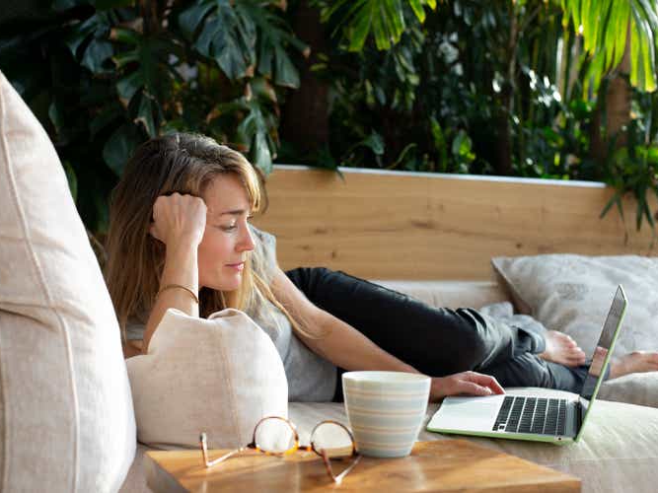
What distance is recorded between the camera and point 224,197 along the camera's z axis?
175 centimetres

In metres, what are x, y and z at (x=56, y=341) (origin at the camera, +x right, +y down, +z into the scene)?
(-0.30, 0.10, 1.03)

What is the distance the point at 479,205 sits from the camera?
3269mm

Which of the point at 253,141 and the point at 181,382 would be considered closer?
the point at 181,382

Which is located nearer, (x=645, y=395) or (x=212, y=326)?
(x=212, y=326)

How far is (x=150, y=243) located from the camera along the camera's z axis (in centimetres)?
176

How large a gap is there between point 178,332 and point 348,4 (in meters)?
2.40

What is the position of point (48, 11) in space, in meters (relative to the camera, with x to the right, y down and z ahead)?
(-0.75, -0.63, 2.52)

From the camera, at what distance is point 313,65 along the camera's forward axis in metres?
3.27

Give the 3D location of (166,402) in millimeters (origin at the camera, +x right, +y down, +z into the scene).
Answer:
(-207, 199, 1195)

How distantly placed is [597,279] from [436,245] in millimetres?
630

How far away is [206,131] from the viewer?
278 cm

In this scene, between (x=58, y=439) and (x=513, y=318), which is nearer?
(x=58, y=439)

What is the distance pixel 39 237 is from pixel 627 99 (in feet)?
10.1

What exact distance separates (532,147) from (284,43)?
1.15 m

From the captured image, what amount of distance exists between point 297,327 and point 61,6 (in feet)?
3.75

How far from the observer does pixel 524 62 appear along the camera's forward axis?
3813mm

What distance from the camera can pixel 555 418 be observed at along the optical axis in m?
1.51

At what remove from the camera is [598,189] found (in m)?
3.46

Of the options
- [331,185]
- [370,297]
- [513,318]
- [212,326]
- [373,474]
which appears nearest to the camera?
[373,474]

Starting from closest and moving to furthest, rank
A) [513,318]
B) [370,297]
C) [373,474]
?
1. [373,474]
2. [370,297]
3. [513,318]

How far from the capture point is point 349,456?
38.8 inches

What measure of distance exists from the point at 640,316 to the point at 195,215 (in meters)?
1.52
